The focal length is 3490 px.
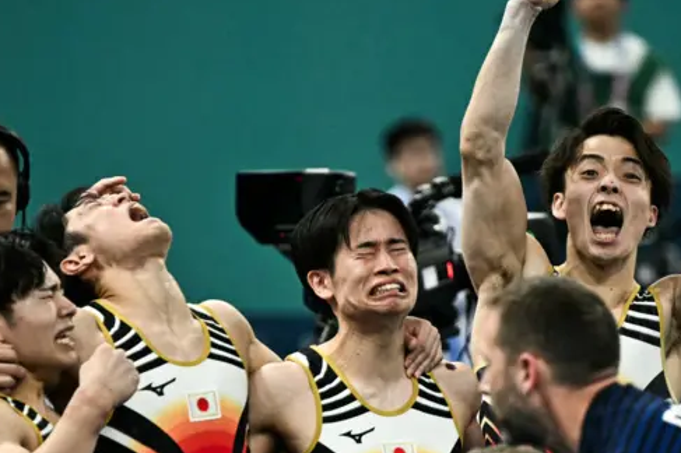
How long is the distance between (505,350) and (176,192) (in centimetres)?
1386

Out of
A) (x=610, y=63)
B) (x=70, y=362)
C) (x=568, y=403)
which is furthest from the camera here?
(x=610, y=63)

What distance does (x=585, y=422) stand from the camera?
7248 mm

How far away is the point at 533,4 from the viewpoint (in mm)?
10101

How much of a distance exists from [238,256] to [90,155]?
1096 mm

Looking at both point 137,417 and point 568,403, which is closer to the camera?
point 568,403

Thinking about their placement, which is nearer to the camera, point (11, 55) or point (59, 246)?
point (59, 246)

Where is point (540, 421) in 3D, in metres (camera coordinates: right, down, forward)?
(0.42, 0.41, 7.40)

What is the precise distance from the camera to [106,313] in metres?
9.60

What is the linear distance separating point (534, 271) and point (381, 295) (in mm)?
844

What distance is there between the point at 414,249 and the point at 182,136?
1149cm

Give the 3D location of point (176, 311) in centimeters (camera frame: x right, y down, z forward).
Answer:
(-46, 24, 973)

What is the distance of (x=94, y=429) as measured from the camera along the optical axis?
26.5ft

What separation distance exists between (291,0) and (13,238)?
12209 mm

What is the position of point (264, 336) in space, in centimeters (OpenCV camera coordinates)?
(-45, 65, 2072)

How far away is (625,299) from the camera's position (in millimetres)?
10172

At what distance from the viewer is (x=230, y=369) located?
9548 mm

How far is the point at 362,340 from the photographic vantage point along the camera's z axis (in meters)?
9.58

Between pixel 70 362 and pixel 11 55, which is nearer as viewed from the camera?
pixel 70 362

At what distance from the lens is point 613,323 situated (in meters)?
7.50

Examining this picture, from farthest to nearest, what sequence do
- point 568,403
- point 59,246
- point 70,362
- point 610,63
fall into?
point 610,63 → point 59,246 → point 70,362 → point 568,403

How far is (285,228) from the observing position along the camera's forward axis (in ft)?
39.2

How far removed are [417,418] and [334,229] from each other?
0.63 m
